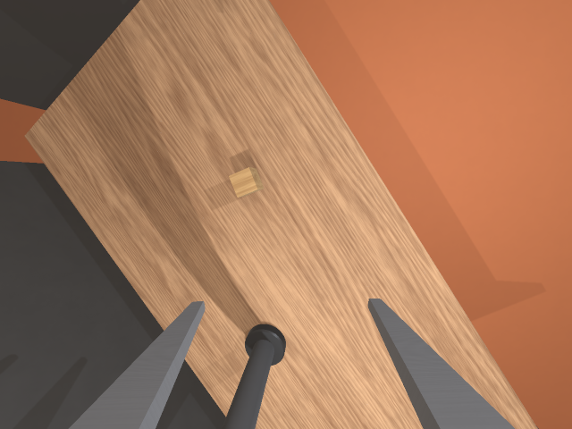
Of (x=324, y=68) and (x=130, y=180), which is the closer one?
(x=130, y=180)

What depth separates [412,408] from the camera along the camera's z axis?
42.7cm

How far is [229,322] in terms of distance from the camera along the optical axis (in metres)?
0.466

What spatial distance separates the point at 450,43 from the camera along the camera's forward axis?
915mm

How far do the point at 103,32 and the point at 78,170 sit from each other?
1.109ft

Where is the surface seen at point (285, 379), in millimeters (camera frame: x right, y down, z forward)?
(-1, 378, 467)

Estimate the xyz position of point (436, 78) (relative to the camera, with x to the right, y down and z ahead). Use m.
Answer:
(0.698, -0.632, 0.944)

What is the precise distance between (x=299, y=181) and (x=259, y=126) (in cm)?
12.8

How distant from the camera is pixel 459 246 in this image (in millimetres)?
1046

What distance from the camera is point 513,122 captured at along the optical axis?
924 millimetres

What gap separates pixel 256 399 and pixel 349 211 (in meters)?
0.347

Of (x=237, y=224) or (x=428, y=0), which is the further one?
(x=428, y=0)

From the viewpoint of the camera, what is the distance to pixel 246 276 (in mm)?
440

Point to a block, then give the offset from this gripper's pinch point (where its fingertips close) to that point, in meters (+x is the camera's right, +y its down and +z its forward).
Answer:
(246, 181), offset (-0.071, -0.111, 0.240)

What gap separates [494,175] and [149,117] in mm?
1387

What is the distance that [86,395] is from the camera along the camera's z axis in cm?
41.7

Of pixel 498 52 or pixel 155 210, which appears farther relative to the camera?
pixel 498 52

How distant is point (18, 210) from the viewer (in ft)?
1.587
